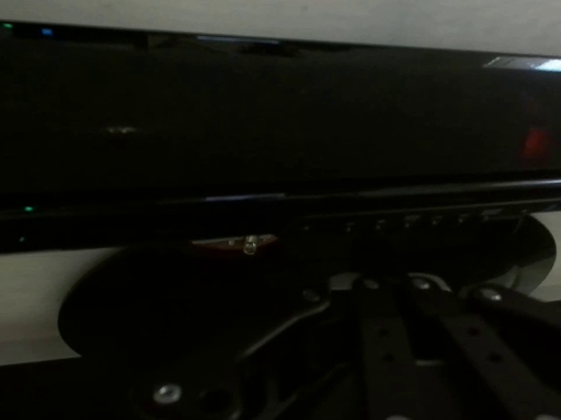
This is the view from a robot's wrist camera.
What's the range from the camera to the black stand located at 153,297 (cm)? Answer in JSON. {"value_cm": 27.2}
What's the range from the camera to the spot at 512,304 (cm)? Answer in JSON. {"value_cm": 11.2}
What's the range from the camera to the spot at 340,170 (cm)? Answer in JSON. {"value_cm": 16.7}
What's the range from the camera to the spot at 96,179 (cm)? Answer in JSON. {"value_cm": 14.4}
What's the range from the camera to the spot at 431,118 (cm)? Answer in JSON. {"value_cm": 18.5}
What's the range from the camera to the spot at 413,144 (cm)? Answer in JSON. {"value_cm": 17.9}
